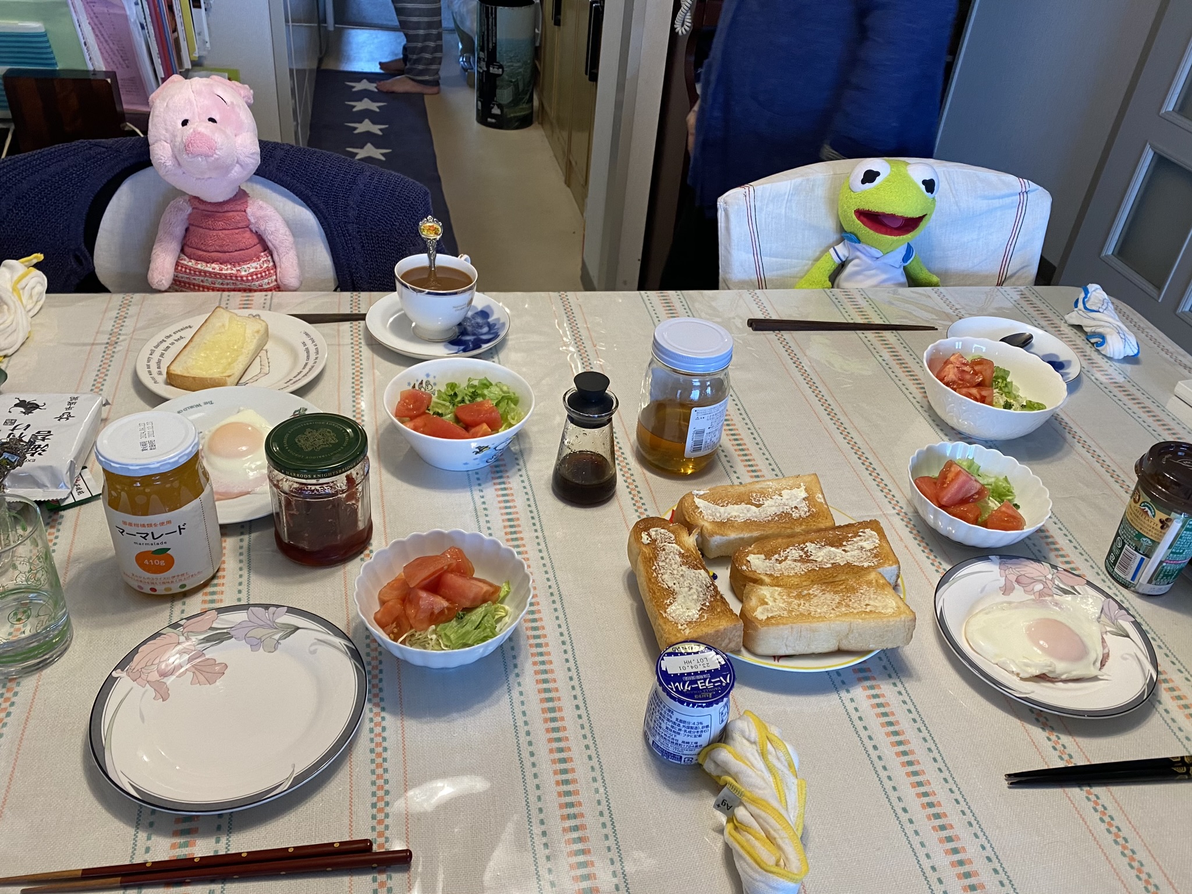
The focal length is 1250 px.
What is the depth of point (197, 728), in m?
0.825
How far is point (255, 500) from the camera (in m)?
0.988
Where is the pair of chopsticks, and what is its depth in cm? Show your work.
Pixel: (829, 327)
Edges: (745, 322), (933, 329)
Size in the image = √((933 - 745)² + (329 - 322)²) = 188 px
Real size ≈ 19.5 cm
Distance = focal length · real size / size in the image = 1250 · 19.5 / 188 = 129.7 cm
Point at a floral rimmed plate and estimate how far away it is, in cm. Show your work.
Pixel: (229, 709)
Edges: (93, 752), (362, 664)
Size in the image = √((362 - 93)² + (752 - 664)²) = 283 px
Real size ≈ 18.9 cm
Distance = focal length · real size / size in the image = 1250 · 18.9 / 283 = 83.5 cm
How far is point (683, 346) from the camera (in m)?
1.012
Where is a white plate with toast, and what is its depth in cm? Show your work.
Pixel: (263, 369)
Edges: (137, 358), (326, 351)
Size in the image = √((326 - 137)² + (358 - 351)²) = 189 px
Real size ≈ 17.5 cm
Distance = focal length · real size / size in the image = 1250 · 17.5 / 189 = 115.7 cm
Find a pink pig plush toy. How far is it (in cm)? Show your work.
Pixel: (213, 194)
Edges: (187, 80), (235, 290)
Size in the image = √((235 - 187)² + (290 - 80)²) = 215 px
Real size ≈ 23.6 cm
Distance = focal length · real size / size in the image = 1250 · 23.6 / 215 = 137.2 cm
